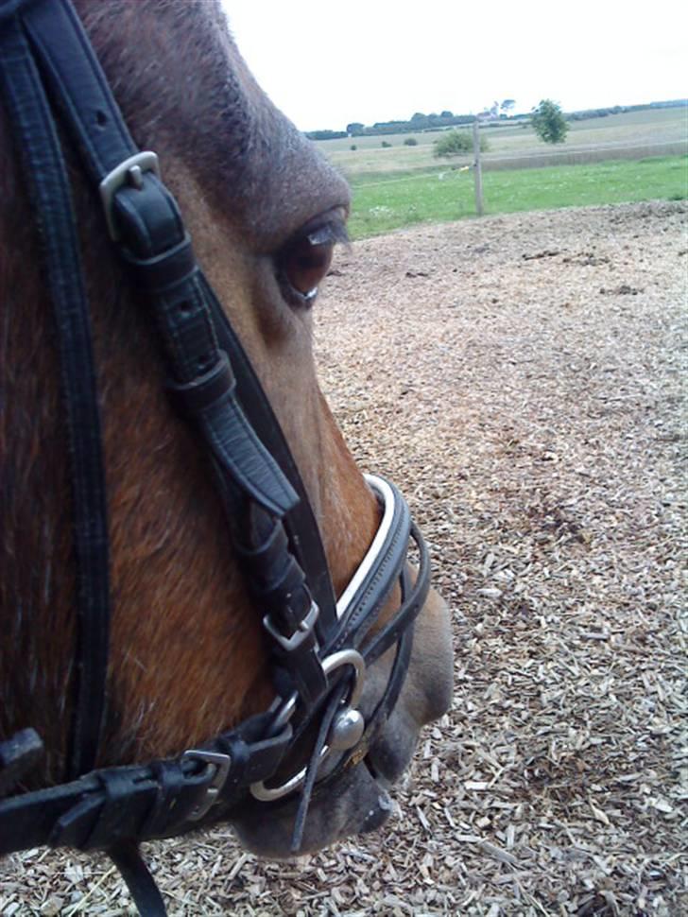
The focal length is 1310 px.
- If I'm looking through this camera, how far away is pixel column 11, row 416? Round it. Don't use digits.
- Forty-two centimetres.
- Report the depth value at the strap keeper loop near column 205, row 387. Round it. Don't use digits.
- Forty-four centimetres.
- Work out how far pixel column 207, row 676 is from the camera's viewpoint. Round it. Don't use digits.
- Forty-eight centimetres.
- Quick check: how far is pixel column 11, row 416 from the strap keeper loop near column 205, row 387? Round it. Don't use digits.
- Six centimetres.
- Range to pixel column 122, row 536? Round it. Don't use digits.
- Forty-five centimetres.
